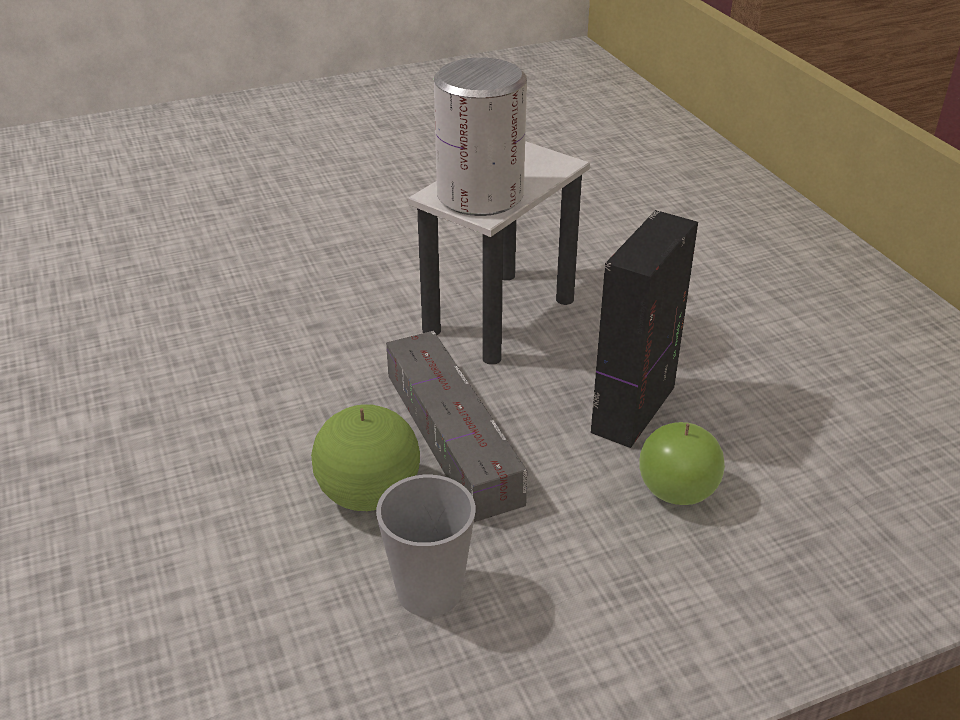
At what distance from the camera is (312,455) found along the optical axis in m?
0.786

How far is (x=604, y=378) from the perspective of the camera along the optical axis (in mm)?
835

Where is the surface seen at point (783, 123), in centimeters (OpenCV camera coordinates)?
(34.8, -27.2, 120.5)

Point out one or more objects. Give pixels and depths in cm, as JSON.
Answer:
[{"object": "cup", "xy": [427, 520], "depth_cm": 73.6}]

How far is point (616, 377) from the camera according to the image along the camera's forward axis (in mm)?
827

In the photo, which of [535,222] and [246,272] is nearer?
[246,272]

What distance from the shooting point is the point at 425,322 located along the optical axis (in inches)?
38.44

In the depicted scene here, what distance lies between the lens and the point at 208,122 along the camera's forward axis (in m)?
1.353

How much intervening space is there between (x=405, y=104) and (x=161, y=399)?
639mm

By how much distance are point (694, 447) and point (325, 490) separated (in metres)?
0.275

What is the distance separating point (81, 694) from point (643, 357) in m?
0.459

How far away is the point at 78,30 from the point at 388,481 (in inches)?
33.75

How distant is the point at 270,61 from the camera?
1.427 m

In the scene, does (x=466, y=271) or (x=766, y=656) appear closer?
(x=766, y=656)

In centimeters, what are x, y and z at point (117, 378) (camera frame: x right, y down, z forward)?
(-32.3, 1.6, 93.4)

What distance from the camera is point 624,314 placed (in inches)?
31.08

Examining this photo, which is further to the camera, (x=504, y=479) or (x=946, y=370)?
(x=946, y=370)

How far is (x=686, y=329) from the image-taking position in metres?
0.993
